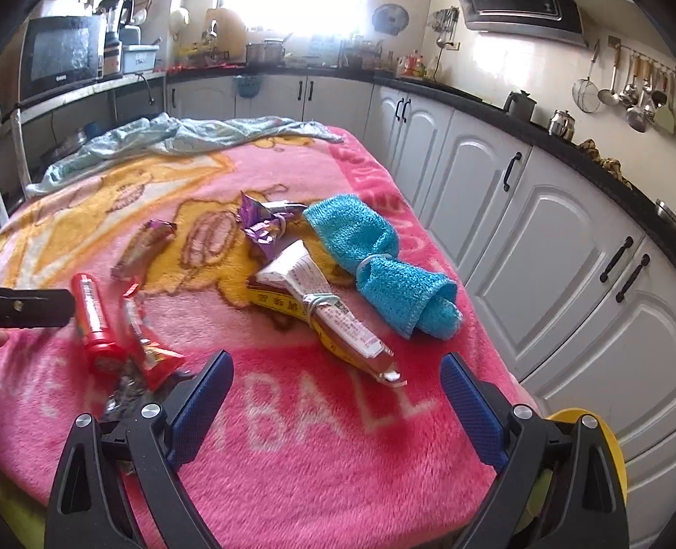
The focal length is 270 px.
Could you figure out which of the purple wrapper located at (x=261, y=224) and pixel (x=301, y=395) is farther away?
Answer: The purple wrapper located at (x=261, y=224).
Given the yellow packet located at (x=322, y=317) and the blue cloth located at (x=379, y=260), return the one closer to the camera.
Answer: The yellow packet.
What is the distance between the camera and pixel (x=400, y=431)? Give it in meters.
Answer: 0.140 metres.
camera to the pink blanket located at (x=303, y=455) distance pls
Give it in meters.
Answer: 0.125 metres.
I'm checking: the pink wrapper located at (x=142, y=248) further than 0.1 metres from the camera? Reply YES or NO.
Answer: YES.
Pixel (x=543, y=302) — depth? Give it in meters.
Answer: 0.564 metres.
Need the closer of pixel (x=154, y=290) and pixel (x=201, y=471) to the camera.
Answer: Pixel (x=201, y=471).
